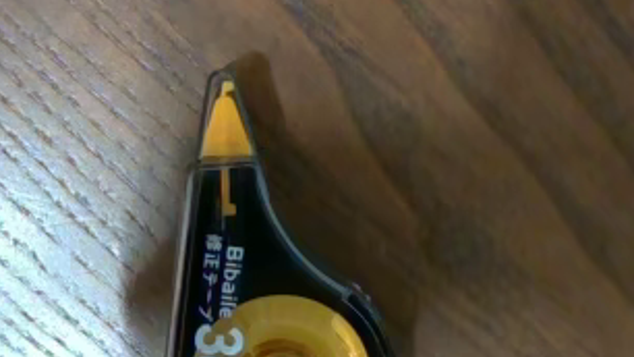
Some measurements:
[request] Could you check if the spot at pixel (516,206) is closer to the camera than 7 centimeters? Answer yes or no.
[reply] no
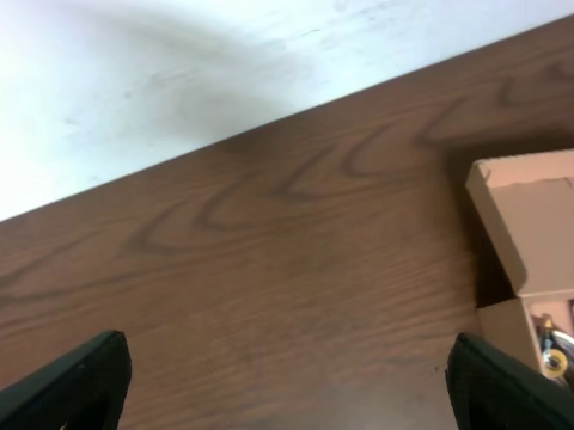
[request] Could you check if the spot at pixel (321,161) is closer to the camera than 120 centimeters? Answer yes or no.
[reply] yes
